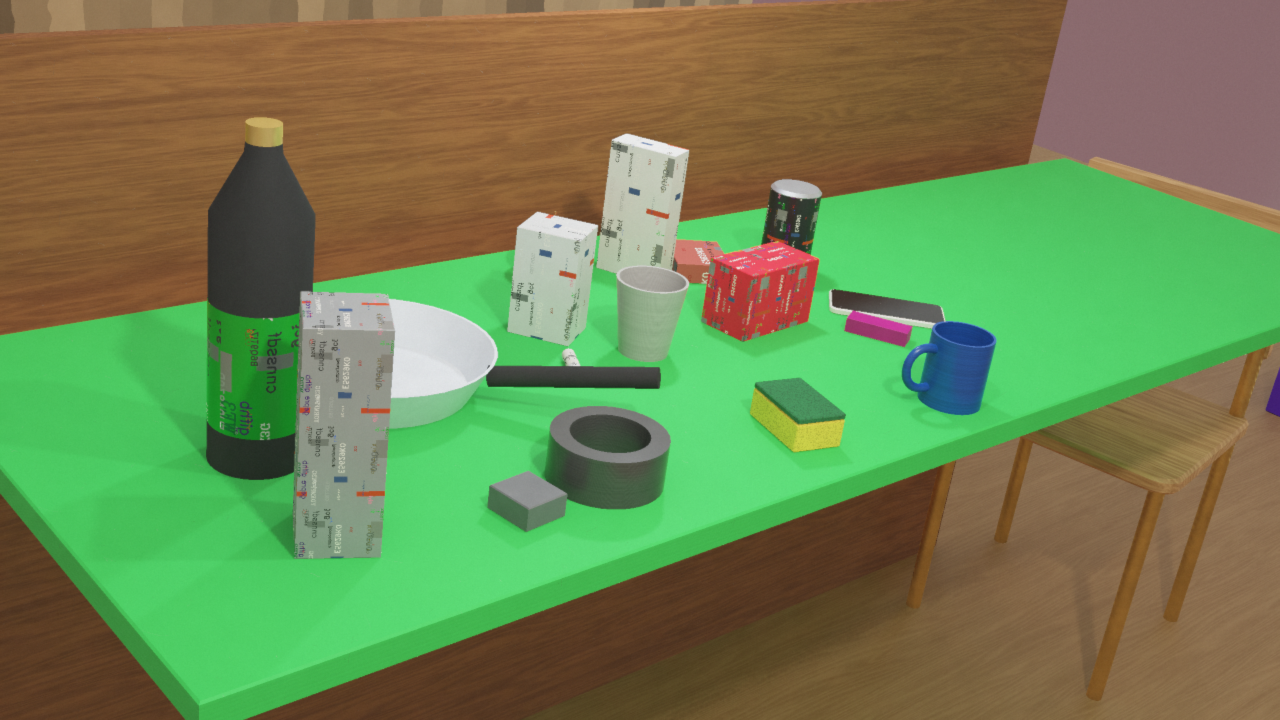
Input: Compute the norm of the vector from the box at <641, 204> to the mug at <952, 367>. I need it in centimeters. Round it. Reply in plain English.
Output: Looks like 45 cm.
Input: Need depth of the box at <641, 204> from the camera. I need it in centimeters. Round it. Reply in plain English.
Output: 182 cm, roughly.
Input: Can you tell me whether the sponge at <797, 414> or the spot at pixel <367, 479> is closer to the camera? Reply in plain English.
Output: That's the spot at pixel <367, 479>.
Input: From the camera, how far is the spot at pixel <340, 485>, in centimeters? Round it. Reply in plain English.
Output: Maybe 117 cm.
